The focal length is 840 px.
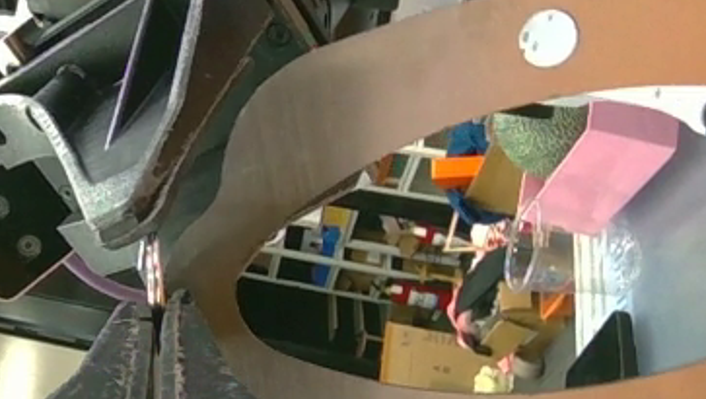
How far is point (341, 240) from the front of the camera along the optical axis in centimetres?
551.2

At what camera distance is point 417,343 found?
13.551 feet

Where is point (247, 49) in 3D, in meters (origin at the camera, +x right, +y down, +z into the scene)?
(-0.023, -0.033, 0.184)

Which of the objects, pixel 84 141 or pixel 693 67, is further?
pixel 84 141

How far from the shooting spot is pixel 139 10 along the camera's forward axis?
0.671ft

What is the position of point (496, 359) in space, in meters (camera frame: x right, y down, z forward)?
(0.585, 0.679, 3.766)

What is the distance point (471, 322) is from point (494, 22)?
3.592 m

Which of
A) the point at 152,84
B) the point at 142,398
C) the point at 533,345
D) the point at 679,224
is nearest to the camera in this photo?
the point at 142,398

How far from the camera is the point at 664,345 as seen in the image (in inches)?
28.78

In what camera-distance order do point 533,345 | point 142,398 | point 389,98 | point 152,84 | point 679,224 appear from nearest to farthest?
point 142,398 → point 389,98 → point 152,84 → point 679,224 → point 533,345

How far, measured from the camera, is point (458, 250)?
449.6 cm

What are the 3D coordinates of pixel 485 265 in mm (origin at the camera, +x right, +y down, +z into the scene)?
(524, 276, 3684)

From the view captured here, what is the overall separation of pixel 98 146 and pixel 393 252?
16.987 feet

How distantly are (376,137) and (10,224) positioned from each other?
16.3 cm

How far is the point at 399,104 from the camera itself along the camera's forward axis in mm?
159

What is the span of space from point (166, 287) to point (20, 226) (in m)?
0.141

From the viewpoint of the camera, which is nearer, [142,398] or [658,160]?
[142,398]

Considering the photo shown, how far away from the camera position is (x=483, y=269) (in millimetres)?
3688

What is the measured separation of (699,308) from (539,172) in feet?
0.674

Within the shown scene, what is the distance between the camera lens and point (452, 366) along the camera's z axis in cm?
402.6

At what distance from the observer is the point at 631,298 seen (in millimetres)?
807

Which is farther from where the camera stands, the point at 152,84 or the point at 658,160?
the point at 658,160

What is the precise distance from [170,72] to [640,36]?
0.313 feet
